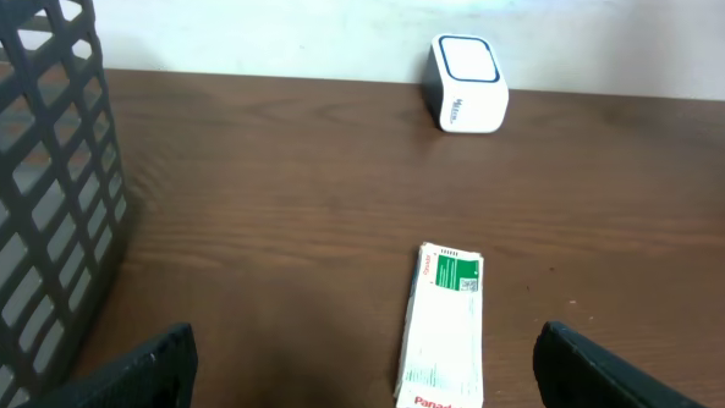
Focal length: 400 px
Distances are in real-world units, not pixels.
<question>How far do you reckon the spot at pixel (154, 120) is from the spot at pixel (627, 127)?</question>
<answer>65.8 cm</answer>
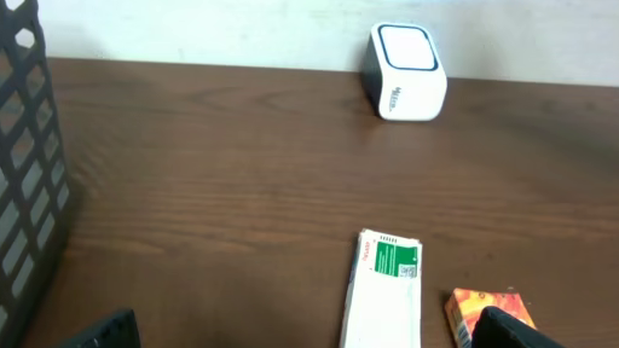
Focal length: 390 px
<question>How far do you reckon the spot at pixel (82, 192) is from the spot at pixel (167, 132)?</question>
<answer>11.9 cm</answer>
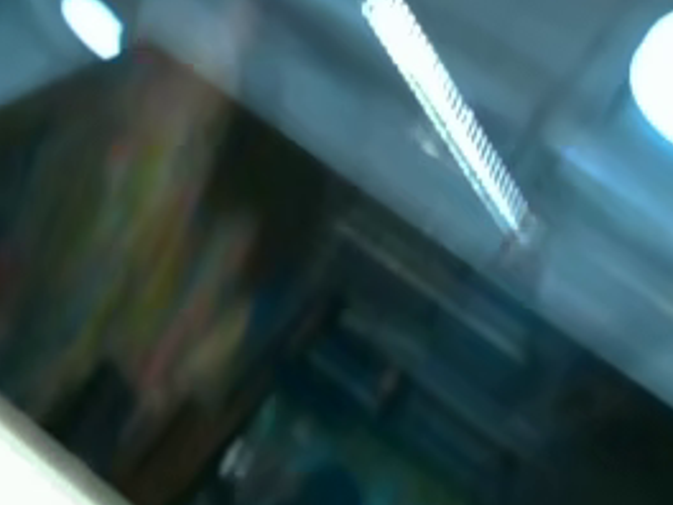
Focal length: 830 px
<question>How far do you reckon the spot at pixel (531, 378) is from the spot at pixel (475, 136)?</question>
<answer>67.6 cm</answer>
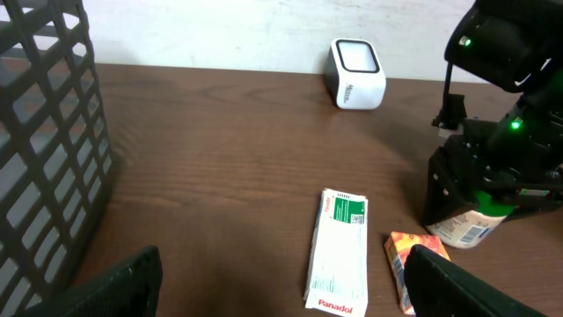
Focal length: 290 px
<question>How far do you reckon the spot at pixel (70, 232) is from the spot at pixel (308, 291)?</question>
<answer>20.2 cm</answer>
